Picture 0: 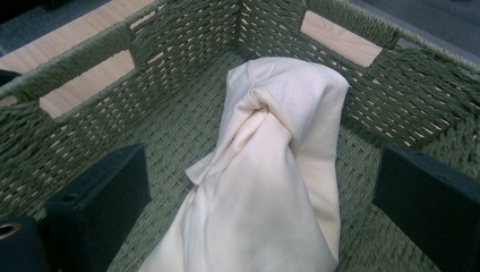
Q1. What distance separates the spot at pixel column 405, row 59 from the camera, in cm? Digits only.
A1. 20.6

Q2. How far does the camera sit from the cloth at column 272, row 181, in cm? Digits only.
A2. 16.3

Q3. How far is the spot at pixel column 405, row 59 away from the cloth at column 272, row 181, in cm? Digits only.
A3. 15.8

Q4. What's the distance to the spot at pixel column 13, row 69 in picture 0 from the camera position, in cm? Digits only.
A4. 30.7

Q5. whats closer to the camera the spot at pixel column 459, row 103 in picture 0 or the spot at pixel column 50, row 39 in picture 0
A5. spot at pixel column 459, row 103 in picture 0

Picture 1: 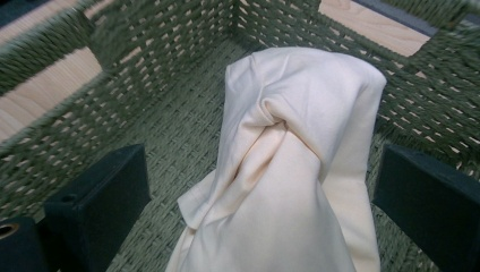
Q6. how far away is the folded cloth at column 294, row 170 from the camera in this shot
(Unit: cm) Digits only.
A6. 12.2

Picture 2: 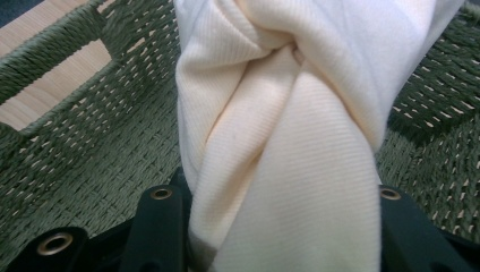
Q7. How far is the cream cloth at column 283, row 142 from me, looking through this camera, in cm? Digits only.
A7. 6.1

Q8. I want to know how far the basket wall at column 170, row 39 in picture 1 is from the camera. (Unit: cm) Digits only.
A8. 20.2

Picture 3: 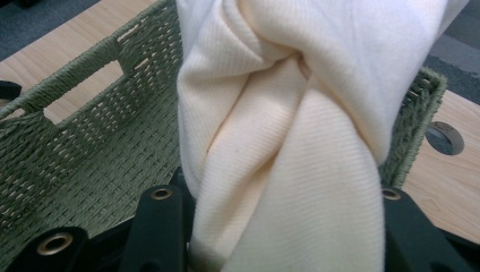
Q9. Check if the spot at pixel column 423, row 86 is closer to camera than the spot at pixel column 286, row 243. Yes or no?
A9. No.

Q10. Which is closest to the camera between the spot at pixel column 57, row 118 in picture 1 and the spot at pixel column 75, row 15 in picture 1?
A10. spot at pixel column 75, row 15 in picture 1

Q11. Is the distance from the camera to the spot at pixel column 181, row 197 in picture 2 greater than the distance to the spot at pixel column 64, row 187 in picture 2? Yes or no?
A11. No.

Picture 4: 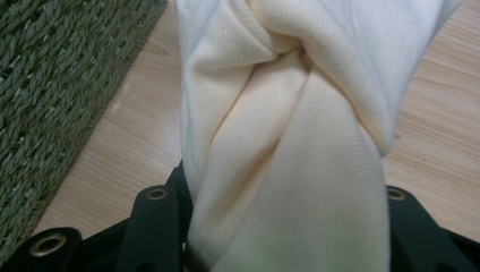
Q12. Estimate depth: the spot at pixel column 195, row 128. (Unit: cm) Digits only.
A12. 6.7

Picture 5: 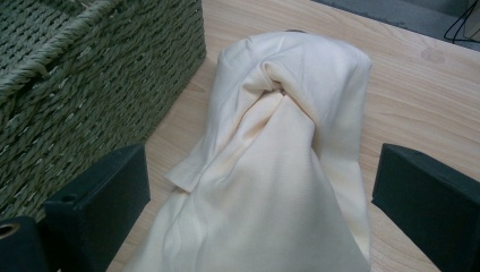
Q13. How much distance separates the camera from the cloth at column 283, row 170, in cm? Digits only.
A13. 12.1

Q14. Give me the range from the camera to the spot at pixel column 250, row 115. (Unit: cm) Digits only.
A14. 14.1

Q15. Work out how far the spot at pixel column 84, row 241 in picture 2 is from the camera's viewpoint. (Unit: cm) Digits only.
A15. 6.1

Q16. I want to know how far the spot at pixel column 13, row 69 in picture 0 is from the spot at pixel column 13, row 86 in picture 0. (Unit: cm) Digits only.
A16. 21.8

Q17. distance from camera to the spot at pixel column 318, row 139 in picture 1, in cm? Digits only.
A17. 13.3

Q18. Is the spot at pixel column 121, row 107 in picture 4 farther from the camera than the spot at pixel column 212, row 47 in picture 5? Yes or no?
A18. No.

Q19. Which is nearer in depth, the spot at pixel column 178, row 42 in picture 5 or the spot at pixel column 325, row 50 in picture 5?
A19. spot at pixel column 325, row 50 in picture 5

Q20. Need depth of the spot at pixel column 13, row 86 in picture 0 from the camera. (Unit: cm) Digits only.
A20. 15.2

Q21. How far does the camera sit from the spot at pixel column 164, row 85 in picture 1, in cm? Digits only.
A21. 24.2

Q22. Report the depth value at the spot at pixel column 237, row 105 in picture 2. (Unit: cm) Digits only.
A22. 6.6

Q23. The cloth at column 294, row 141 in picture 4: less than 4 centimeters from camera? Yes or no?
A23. No.

